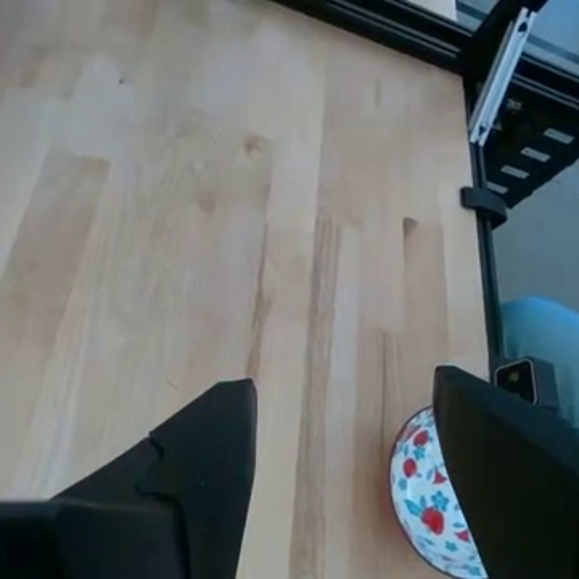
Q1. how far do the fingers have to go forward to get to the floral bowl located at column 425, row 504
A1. 0.224 metres

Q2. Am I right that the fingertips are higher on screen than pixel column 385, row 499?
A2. yes

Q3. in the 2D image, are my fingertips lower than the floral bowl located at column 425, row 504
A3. no

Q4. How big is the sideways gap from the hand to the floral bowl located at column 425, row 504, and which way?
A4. right by 0.091 metres

